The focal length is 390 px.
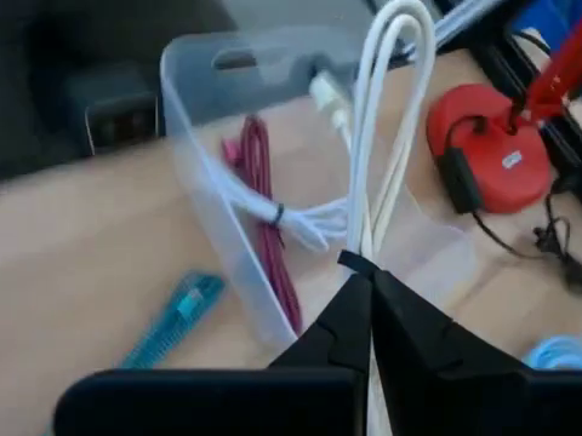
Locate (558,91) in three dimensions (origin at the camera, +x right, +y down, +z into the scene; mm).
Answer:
(225, -107, 307)

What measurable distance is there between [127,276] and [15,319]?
59mm

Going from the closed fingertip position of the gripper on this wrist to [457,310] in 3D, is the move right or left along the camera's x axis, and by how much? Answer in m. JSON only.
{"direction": "right", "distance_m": 0.120}

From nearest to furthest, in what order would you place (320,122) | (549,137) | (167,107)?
(167,107), (320,122), (549,137)

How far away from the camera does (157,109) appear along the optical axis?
10.23 inches

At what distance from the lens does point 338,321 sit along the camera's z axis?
73mm

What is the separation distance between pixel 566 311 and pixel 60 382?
0.420 metres

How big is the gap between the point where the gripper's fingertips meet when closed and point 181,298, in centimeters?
16.6

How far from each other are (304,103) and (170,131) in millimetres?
132

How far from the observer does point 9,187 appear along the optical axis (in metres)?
0.253

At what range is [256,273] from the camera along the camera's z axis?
243 mm

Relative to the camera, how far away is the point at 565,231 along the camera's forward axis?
0.404 meters

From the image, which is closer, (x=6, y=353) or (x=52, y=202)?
(x=6, y=353)

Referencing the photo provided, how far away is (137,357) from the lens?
0.230m

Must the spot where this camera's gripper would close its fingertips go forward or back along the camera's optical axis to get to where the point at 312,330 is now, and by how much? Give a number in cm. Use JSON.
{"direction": "back", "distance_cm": 3.8}

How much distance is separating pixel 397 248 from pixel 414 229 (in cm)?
2.9

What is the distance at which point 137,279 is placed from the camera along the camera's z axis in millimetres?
253

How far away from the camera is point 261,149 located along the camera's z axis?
11.85 inches

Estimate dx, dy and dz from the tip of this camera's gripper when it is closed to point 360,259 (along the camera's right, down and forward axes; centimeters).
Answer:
(-0.1, -0.7, 0.3)

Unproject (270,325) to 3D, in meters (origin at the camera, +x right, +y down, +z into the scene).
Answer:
(-0.013, 0.071, 0.260)

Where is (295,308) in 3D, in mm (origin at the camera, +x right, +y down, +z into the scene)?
(3, 60, 259)

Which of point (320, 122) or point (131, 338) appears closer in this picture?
point (131, 338)

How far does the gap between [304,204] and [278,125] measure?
0.075m

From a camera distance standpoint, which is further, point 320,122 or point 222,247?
point 320,122

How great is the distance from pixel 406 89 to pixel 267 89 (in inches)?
6.98

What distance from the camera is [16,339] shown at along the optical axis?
8.77 inches

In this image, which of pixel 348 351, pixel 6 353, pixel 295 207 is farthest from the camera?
pixel 295 207
